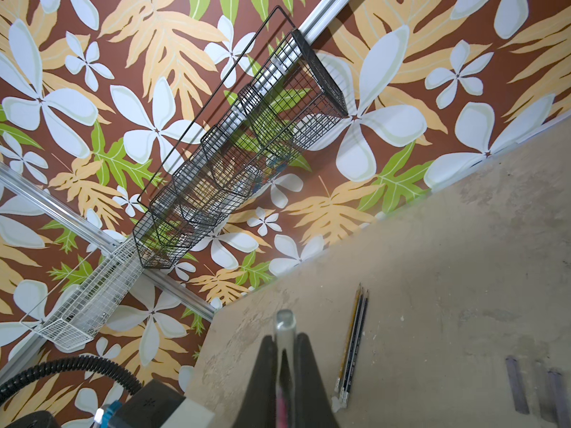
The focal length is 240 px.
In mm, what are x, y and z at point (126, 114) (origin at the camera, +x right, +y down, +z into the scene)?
(-360, -211, 536)

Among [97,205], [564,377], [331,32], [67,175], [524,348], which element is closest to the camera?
[564,377]

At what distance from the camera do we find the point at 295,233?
685mm

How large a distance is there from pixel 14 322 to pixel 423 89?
3.413ft

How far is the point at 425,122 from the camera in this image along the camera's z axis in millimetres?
474

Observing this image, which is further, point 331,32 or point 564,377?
point 331,32

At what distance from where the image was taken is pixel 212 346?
2.571 feet

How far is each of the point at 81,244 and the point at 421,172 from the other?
3.269 feet

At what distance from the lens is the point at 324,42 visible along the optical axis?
41.8 centimetres

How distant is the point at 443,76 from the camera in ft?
1.405

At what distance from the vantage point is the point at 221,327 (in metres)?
0.812

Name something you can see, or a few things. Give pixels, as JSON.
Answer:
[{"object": "clear protective cover", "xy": [286, 322]}]

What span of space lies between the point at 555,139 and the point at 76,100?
0.929 meters

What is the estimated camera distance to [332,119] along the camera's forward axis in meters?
0.478

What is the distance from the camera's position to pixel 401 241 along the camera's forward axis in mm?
492

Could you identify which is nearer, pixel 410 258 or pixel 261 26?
pixel 261 26

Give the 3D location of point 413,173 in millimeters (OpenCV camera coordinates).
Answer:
(283, -83, 537)

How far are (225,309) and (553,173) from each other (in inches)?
35.01
